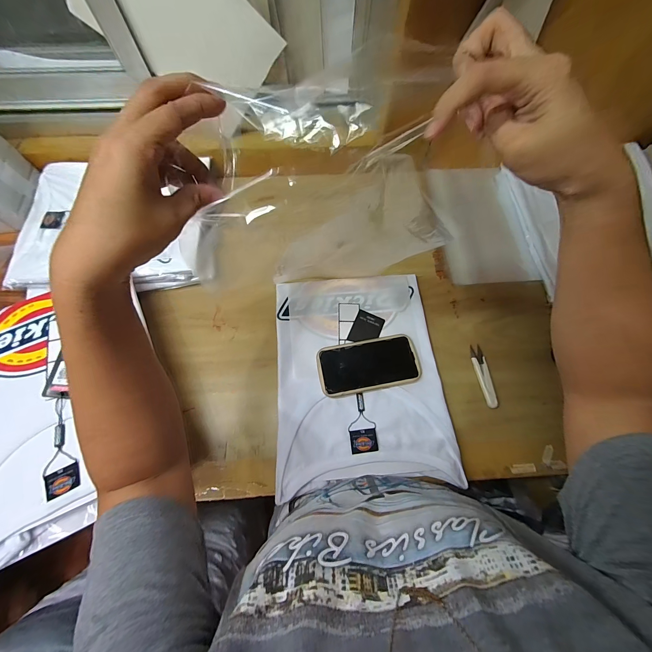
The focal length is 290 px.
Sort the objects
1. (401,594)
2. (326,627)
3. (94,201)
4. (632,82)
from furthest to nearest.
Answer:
1. (632,82)
2. (401,594)
3. (326,627)
4. (94,201)

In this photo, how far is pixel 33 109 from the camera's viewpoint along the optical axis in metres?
0.573

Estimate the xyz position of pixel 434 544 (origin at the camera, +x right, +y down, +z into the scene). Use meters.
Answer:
(0.086, 0.172, 0.228)

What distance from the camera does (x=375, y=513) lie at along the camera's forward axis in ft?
0.899

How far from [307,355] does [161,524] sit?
29.5 cm

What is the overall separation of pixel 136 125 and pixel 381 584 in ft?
1.096

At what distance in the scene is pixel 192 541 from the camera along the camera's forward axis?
23.0 cm

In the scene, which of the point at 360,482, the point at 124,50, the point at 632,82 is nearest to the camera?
the point at 360,482

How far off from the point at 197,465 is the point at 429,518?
339mm

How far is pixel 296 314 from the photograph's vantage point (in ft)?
1.644

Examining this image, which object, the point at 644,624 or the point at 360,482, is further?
the point at 360,482

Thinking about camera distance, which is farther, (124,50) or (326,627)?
(124,50)

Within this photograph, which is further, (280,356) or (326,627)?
(280,356)

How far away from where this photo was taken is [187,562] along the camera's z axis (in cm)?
21.2

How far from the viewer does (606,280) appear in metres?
0.208

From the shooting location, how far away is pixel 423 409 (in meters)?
0.447

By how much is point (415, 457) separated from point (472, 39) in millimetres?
445

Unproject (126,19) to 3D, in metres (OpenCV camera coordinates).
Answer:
(-0.303, -0.466, 0.440)

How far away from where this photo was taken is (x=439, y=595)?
195 millimetres

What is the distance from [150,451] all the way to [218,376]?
0.793 ft

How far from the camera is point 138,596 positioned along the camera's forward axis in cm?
17.9

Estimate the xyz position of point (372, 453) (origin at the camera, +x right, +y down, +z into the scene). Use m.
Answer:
(0.069, 0.186, 0.423)

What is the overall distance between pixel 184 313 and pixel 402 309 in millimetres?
387
